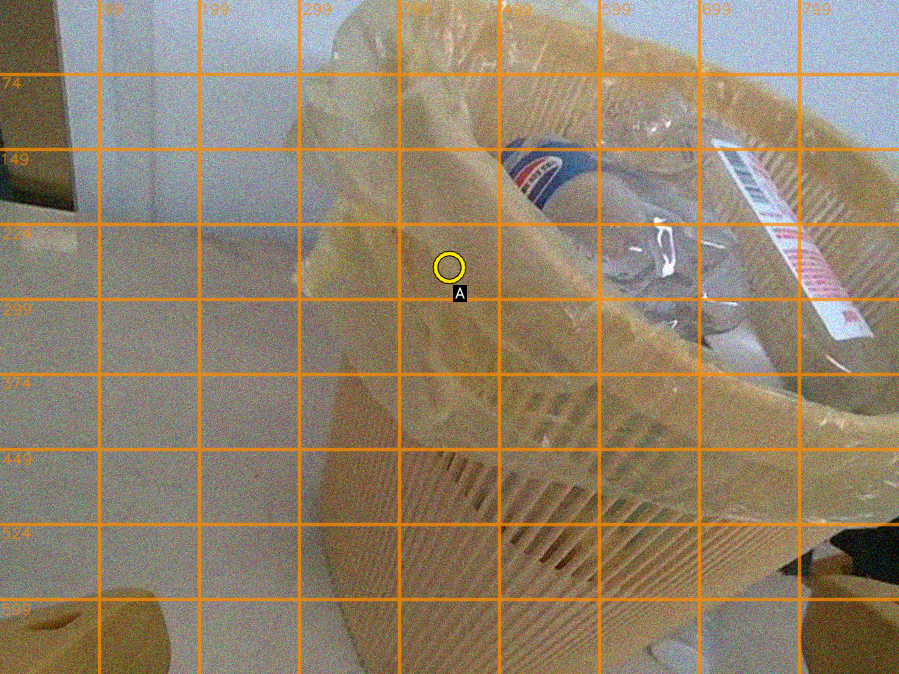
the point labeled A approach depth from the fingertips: 87 mm
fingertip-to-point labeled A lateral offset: 7 mm left
